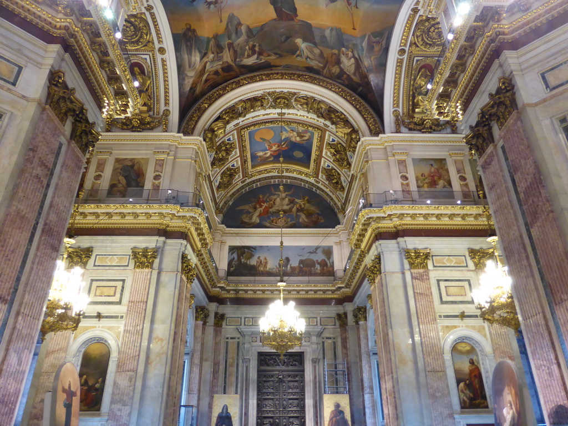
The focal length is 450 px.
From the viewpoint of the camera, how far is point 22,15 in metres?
6.44

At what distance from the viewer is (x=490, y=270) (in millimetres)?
9398

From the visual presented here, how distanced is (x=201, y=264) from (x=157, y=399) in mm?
5369

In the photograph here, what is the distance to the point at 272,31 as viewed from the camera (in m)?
14.4

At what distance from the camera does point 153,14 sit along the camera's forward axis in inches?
513

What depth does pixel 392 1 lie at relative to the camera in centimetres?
1330

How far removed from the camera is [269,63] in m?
15.5

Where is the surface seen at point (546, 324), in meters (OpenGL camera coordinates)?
(3.28, -1.40, -5.67)

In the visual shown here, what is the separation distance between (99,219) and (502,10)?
429 inches

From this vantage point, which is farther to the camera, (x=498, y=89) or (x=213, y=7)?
(x=213, y=7)

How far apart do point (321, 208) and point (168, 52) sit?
9794mm

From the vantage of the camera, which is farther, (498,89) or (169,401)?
(169,401)

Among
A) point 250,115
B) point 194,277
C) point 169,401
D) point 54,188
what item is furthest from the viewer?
point 250,115

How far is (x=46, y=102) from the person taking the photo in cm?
650

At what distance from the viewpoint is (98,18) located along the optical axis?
6.88 meters

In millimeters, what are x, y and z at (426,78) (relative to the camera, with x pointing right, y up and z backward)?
(4563, 4298, -14453)

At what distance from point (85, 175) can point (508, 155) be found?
1197 centimetres

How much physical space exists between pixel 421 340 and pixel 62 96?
967 cm

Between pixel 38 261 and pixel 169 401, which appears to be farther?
pixel 169 401

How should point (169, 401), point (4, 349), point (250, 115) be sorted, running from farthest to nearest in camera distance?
point (250, 115) > point (169, 401) > point (4, 349)

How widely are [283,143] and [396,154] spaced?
5990 mm

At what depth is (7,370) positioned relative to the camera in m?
5.39

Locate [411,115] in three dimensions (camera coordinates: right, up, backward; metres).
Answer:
(4.15, 3.16, -14.69)
